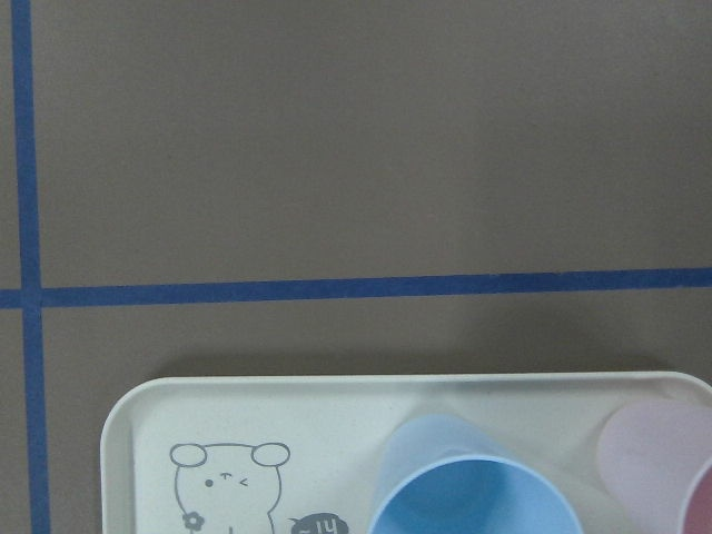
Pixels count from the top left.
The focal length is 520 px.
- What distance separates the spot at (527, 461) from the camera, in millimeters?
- 258mm from the camera.
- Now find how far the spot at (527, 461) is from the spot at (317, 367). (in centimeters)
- It comes to 11.5cm.
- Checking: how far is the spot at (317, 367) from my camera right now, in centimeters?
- Looks like 26.1cm.
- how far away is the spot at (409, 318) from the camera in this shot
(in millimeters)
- That's 261mm.
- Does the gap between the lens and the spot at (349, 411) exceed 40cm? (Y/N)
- N
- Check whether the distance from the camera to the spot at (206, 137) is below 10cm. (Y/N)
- N
